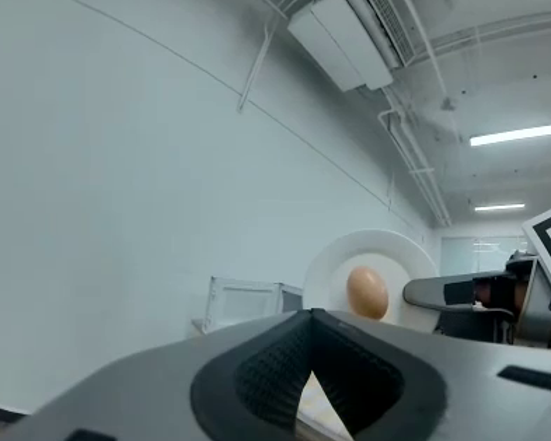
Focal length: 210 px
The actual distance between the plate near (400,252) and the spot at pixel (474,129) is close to 4.082 m.
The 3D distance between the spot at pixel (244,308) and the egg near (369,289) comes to 0.850 m.
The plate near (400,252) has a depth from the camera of 0.217 m.
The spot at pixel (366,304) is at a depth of 0.194 m.
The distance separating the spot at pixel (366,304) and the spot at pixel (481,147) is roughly 4.716 m.
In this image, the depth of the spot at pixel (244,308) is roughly 0.940 m.
